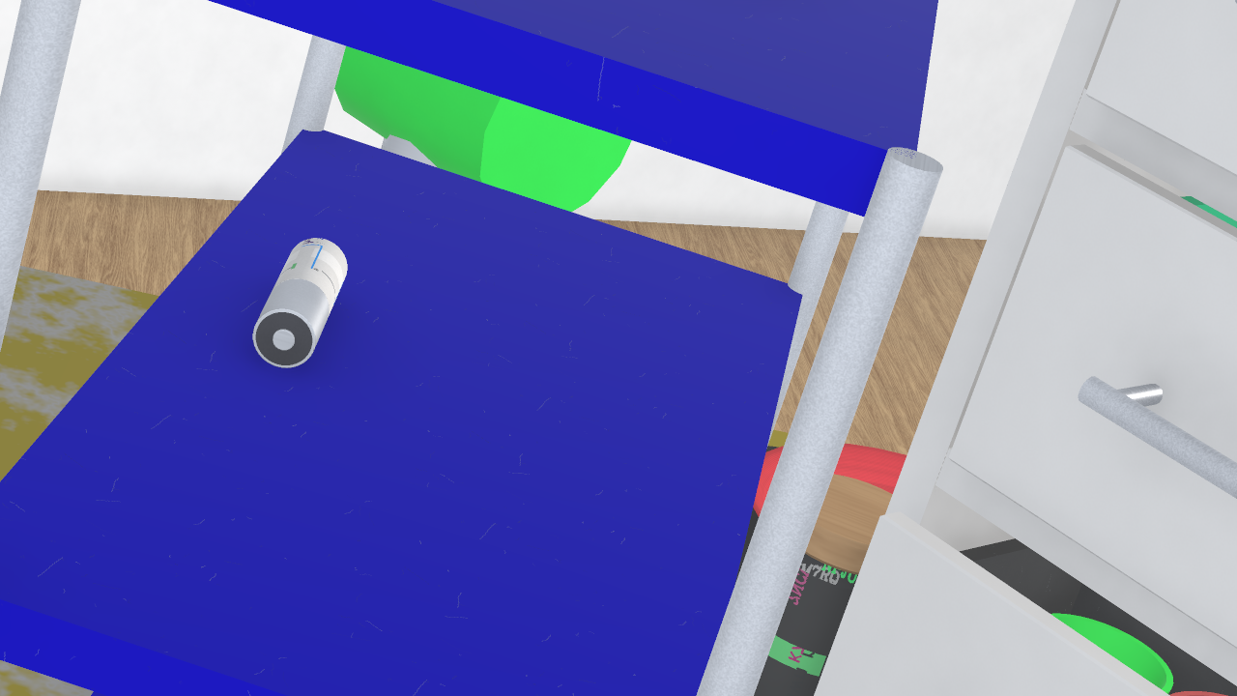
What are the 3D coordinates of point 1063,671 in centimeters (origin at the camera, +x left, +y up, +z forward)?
(-16.7, -12.1, 107.4)

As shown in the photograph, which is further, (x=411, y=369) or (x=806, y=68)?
(x=411, y=369)

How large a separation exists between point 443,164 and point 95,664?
0.576m

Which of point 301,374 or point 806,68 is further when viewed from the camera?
point 301,374

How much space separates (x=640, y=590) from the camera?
0.881 m

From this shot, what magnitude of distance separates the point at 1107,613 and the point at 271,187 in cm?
41.8

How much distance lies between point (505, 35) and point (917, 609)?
19.04 inches

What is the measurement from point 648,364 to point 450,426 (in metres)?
0.119

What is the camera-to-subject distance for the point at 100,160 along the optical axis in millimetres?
3793

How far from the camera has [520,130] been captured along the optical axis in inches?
51.03

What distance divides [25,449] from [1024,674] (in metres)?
0.486

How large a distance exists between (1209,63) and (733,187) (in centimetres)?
334.9

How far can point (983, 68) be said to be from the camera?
4543mm

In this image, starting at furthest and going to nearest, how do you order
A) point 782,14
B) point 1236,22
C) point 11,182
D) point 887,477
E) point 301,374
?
1. point 887,477
2. point 1236,22
3. point 301,374
4. point 782,14
5. point 11,182

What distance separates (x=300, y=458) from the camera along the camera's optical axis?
0.895 metres

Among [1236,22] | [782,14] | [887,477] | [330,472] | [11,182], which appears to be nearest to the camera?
[11,182]

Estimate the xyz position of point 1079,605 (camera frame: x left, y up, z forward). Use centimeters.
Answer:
(-20.2, -11.3, 125.8)

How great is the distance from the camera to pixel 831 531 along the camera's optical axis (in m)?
1.221

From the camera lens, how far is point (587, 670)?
2.709ft

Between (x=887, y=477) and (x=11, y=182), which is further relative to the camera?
(x=887, y=477)

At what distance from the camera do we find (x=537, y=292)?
107.7cm

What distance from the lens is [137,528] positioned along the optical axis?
0.824 m

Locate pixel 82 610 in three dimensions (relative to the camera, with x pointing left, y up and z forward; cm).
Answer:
(14.5, -7.1, 77.5)
